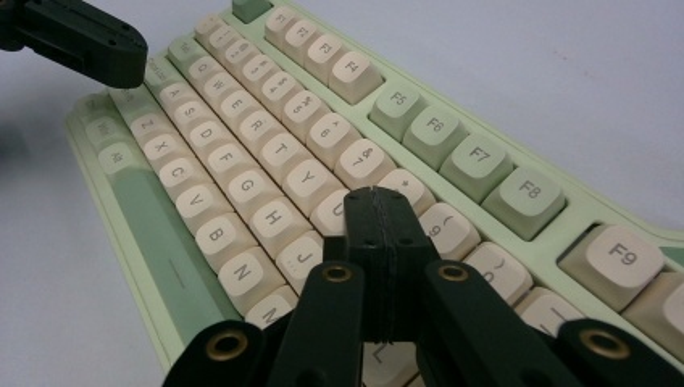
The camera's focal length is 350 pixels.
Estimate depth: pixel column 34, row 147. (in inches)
8.4 in
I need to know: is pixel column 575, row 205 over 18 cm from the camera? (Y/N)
N
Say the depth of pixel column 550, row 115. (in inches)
6.4 in
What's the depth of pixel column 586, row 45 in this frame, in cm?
18.2 cm
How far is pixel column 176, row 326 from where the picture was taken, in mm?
111 mm
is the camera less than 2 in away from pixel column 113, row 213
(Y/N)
N
